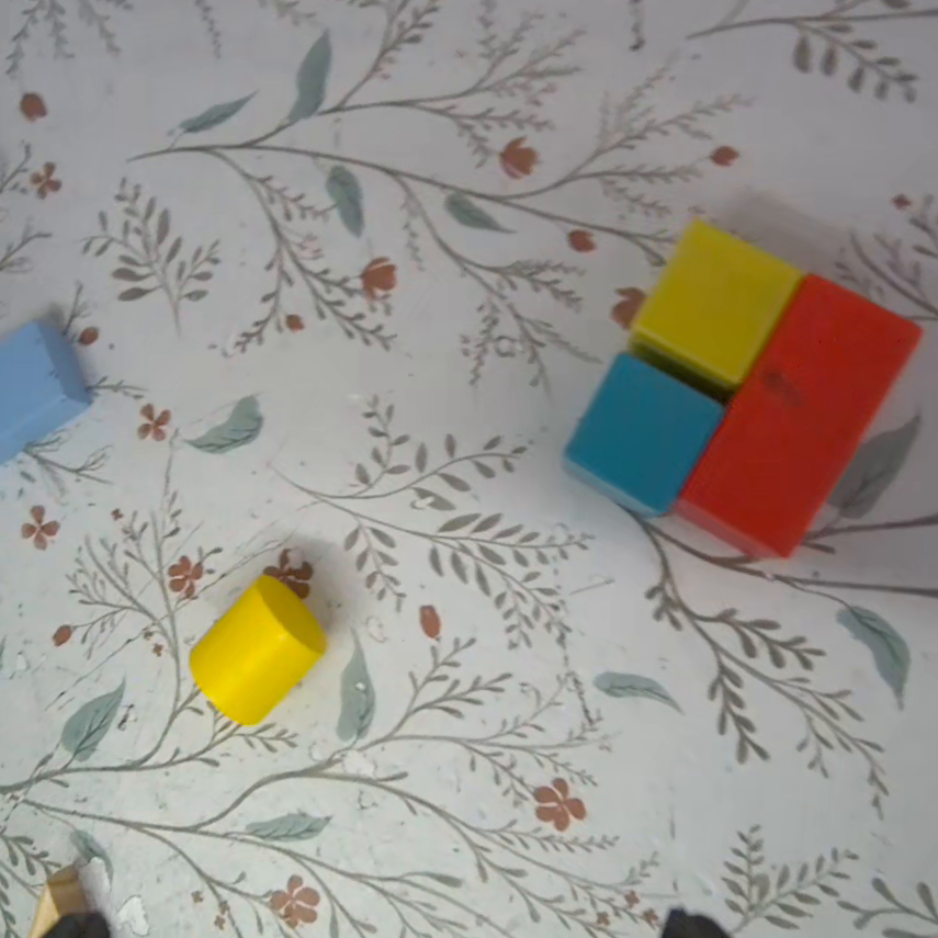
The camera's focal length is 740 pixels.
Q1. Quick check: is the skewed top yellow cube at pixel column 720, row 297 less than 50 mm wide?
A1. yes

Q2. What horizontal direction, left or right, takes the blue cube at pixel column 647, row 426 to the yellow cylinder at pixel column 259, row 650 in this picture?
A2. left

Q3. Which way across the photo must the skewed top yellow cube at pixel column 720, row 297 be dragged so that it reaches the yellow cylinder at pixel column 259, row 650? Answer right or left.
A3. left

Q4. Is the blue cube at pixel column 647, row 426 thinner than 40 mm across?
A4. yes

